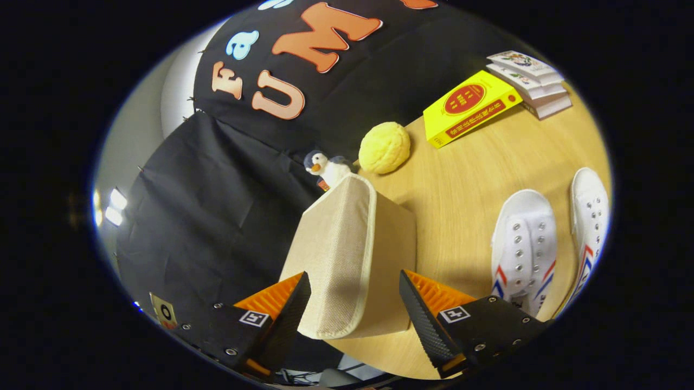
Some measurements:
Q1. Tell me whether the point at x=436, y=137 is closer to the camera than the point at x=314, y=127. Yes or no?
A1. yes

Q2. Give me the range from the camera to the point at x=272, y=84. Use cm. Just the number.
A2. 58.6

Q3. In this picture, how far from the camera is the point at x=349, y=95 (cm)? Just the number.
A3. 59.9

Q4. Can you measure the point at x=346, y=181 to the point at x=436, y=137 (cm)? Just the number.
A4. 26.1

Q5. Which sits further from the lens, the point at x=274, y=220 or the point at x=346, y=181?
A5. point at x=274, y=220

